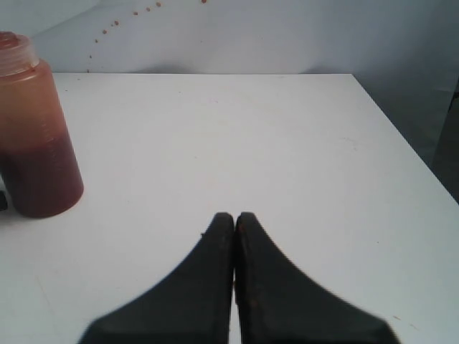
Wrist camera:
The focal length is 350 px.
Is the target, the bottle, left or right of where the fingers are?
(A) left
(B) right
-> A
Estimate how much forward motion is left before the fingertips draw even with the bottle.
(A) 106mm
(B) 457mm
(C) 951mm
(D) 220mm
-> D
